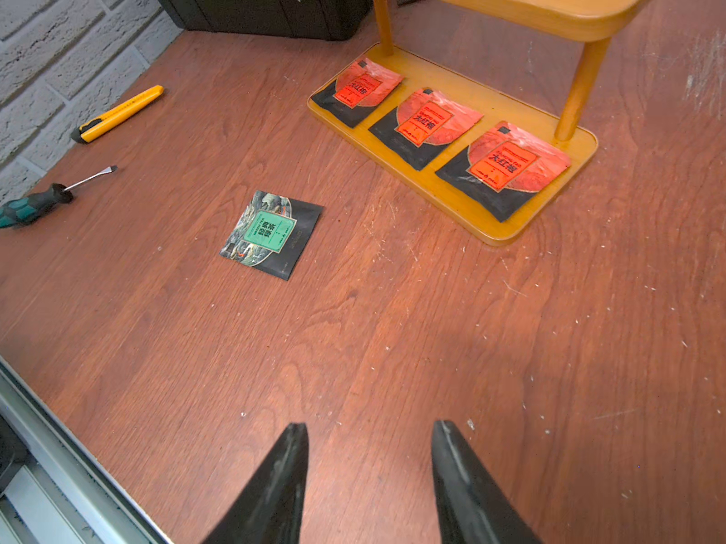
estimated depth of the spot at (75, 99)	53.9 centimeters.
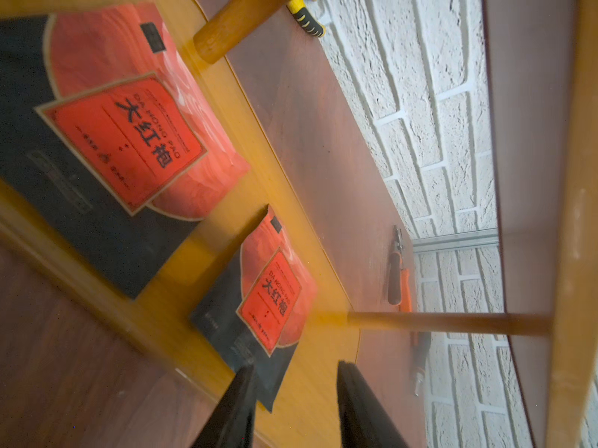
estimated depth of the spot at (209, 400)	12.1 centimeters.
